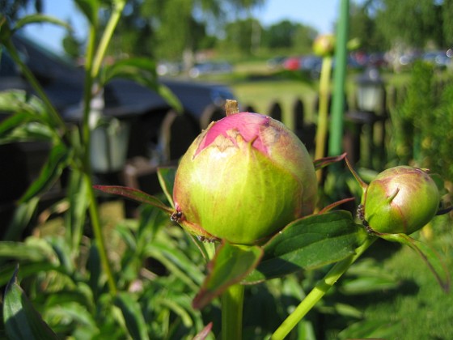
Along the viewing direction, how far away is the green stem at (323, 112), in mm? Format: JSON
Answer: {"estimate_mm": 772}
